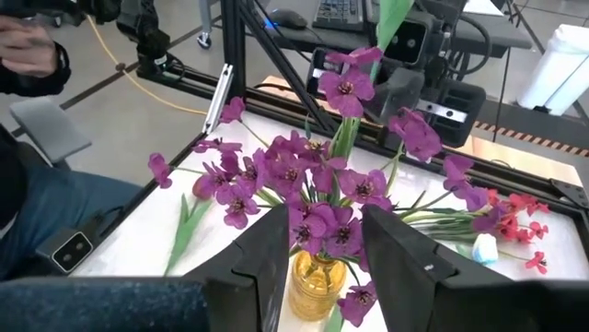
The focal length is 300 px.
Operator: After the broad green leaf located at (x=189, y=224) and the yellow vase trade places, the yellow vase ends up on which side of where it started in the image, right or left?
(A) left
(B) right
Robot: A
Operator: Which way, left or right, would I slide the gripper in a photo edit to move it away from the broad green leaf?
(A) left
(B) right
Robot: B
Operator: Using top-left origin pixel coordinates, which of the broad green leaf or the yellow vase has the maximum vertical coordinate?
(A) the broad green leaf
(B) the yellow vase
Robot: B
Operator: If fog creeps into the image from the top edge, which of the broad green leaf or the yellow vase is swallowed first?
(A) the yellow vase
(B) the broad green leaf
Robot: B
